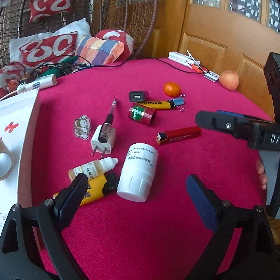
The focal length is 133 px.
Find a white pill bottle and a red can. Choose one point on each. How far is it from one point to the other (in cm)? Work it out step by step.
White pill bottle: at (139, 170), depth: about 12.7 cm
Red can: at (143, 114), depth: about 20.4 cm
Offset across the image: about 7.0 cm
Depth offset = 20.4 - 12.7 = 7.7 cm
Total distance = sqrt(offset across the image^2 + depth offset^2) = sqrt(7.0^2 + 7.7^2) = 10.4 cm
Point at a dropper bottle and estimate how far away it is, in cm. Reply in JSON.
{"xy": [93, 168], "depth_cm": 14.0}
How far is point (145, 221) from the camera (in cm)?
12.2
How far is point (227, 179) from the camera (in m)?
0.16
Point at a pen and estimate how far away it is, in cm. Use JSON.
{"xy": [111, 116], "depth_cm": 18.3}
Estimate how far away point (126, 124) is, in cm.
21.7
